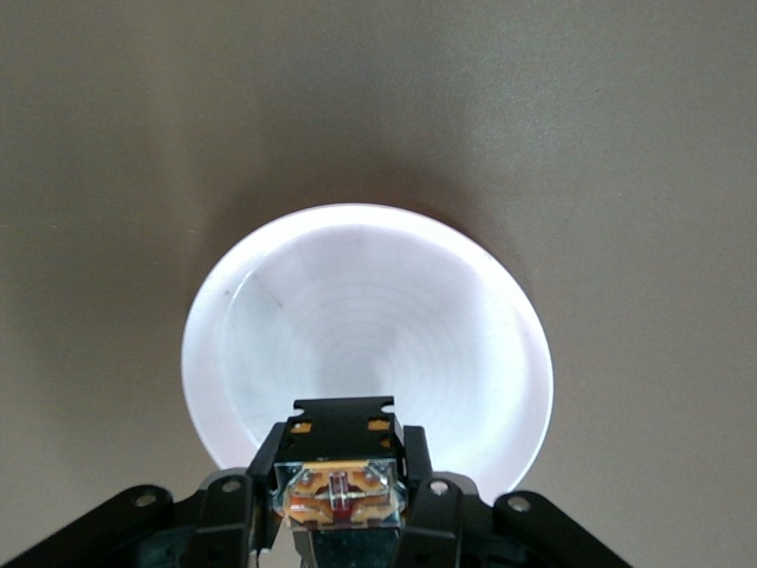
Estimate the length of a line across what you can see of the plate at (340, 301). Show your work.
True size ≈ 17.9 cm
Edges: (188, 322), (551, 368)
Size in the image = √((551 − 188)² + (368 − 322)²) = 366 px
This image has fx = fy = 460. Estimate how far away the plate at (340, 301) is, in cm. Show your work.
Distance = focal length × true size / size in the image = 460 × 17.9 / 366 = 22.5 cm
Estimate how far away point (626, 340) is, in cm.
22.1
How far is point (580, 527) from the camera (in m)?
0.10
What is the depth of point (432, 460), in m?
0.25
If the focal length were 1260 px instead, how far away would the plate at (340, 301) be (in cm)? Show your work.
Distance = focal length × true size / size in the image = 1260 × 17.9 / 366 = 61.6 cm
